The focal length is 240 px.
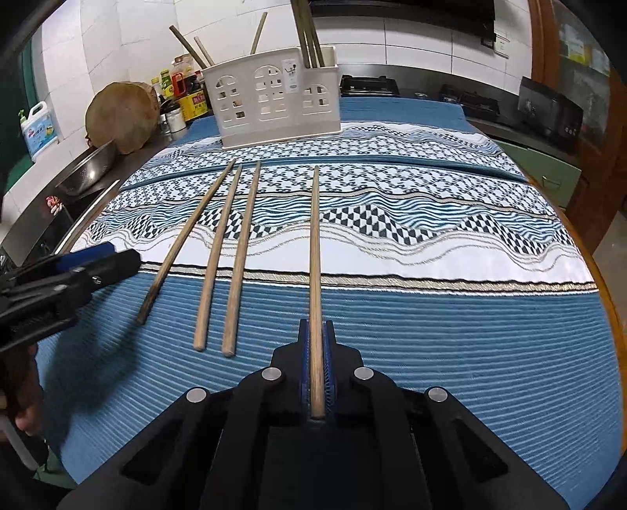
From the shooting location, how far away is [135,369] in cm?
12.1

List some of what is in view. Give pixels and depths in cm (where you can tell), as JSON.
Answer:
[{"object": "round wooden board", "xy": [121, 116]}, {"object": "steel bowl", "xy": [86, 168]}, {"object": "stove", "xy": [368, 84], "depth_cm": 66.5}]

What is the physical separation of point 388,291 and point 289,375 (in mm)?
91

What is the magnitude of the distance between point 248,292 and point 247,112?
28.2 cm

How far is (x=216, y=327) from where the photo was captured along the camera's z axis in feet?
0.460

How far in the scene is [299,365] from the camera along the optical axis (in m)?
0.079

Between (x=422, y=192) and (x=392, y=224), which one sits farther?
(x=422, y=192)

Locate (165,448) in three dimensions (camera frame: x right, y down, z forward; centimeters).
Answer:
(-3.7, 4.6, 3.9)

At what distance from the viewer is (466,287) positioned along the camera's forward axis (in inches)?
5.39

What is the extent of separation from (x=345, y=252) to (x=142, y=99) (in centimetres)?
84.4

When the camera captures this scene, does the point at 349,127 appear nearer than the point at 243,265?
No

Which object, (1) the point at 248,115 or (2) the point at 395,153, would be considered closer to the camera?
(2) the point at 395,153

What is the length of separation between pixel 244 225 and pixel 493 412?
0.721 ft

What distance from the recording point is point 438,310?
130 mm

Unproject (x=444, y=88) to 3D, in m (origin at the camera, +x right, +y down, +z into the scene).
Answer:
(0.551, -0.743, 0.687)

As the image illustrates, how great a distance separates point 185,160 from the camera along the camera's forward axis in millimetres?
339

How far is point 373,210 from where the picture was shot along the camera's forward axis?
0.193 m

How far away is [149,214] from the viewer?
0.810ft
